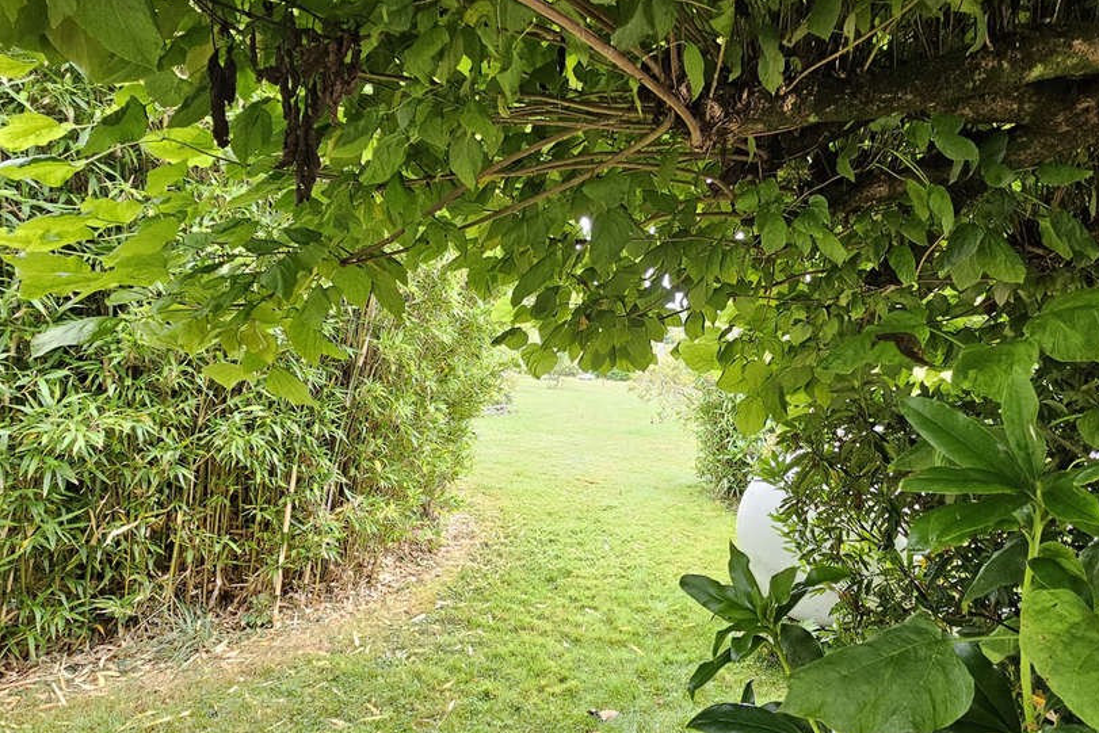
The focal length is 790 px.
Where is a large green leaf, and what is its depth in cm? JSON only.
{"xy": [885, 683], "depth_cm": 75.6}
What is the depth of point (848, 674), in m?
0.764
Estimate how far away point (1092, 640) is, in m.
0.679
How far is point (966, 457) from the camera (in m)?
0.809
